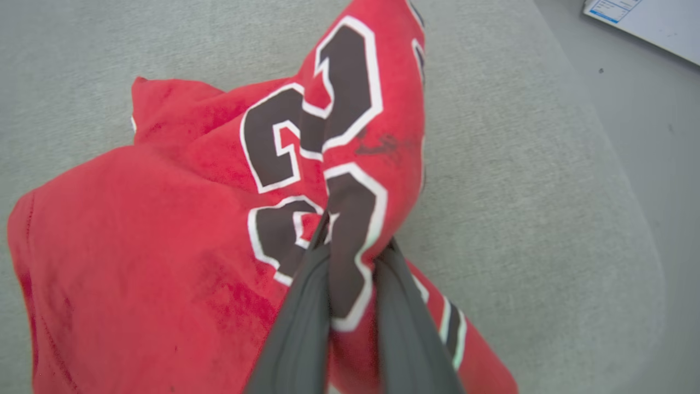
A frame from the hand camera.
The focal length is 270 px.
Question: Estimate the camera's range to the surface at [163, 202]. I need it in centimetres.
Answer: It's 16.3 centimetres away.

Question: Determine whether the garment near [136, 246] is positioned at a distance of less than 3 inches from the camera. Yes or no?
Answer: no

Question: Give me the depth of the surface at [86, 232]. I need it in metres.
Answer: 0.161 metres.

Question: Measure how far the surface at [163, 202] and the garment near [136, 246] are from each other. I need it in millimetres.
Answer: Close to 33 millimetres.

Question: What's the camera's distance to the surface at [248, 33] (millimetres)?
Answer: It's about 185 millimetres away.

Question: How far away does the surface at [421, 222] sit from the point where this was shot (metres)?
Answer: 0.160 metres, roughly.

